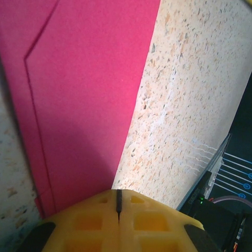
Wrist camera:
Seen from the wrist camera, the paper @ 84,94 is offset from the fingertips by 1.0 centimeters to the left.
